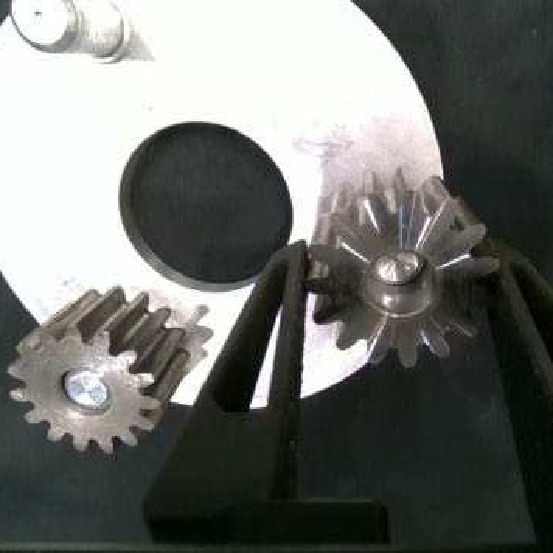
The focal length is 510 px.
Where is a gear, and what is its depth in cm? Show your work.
Pixel: (103, 364)
Edges: (49, 439), (147, 299)
Size in the image = √((147 - 49)² + (439 - 299)²) = 171 px
True size ≈ 4.7 cm
Depth = focal length × true size / size in the image = 510 × 4.7 / 171 = 14.0 cm
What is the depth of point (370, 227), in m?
0.11
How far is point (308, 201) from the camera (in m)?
0.14
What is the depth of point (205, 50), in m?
0.13
